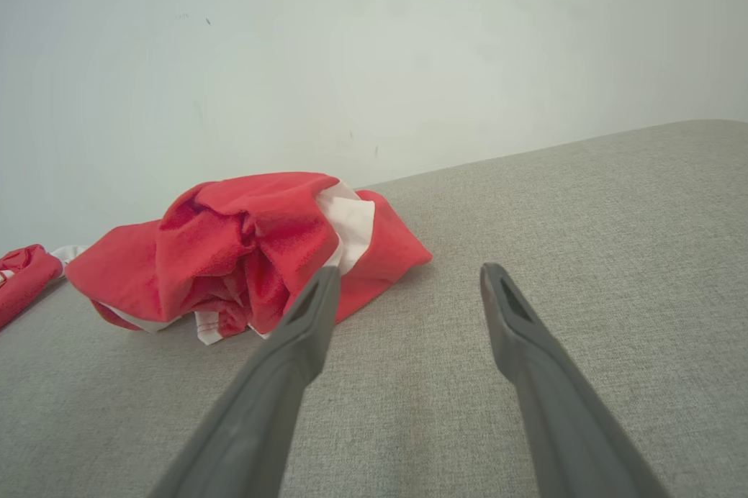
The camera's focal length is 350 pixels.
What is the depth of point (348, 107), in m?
0.58
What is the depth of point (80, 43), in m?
0.54
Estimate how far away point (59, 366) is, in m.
0.27
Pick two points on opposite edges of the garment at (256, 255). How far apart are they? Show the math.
True size ≈ 21.1 cm
Edge pixels: (73, 284), (409, 232)
Size in the image = sqrt((409 - 73)^2 + (284 - 232)^2) = 340 px
